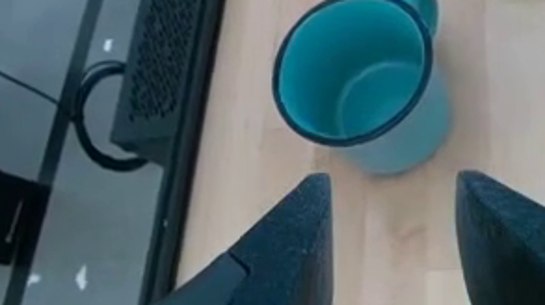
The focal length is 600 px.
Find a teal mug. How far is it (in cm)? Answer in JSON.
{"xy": [359, 92], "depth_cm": 48.3}
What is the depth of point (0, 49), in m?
2.113
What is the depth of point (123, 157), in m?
1.655
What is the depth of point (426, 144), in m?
0.427
